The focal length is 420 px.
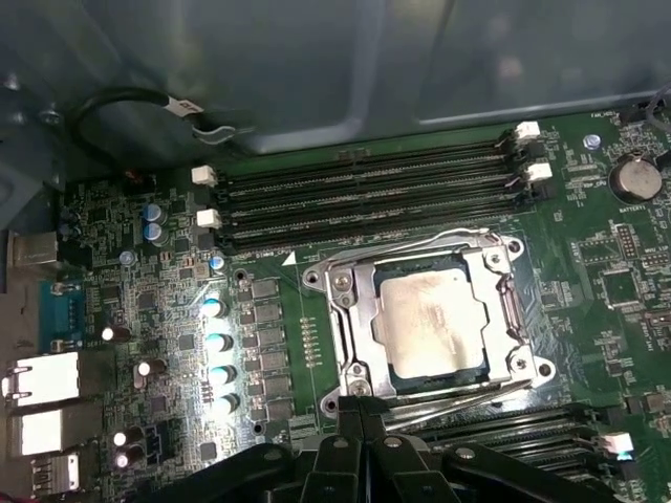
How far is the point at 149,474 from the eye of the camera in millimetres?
170

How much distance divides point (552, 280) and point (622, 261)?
0.036m

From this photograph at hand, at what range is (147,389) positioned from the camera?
17.7cm

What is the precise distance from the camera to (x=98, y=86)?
13.9cm

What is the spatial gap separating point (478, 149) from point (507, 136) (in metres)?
0.014

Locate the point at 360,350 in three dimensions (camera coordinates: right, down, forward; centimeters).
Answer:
(1.1, 4.0, 17.7)

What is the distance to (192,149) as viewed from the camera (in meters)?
0.188

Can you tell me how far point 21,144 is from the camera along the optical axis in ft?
0.448

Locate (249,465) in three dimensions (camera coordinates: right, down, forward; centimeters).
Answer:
(-2.0, 4.9, 9.7)

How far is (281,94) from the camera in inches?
6.53

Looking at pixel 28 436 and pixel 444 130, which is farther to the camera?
pixel 444 130

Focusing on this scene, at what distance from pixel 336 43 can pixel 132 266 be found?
129 millimetres

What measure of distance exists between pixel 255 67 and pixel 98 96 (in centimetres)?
5.4

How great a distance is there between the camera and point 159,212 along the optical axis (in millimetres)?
185

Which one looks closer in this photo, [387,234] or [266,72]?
[266,72]

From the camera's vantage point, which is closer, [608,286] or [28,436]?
[28,436]

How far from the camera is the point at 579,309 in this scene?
0.187 metres

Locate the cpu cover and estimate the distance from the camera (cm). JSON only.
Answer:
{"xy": [360, 314], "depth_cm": 17.9}
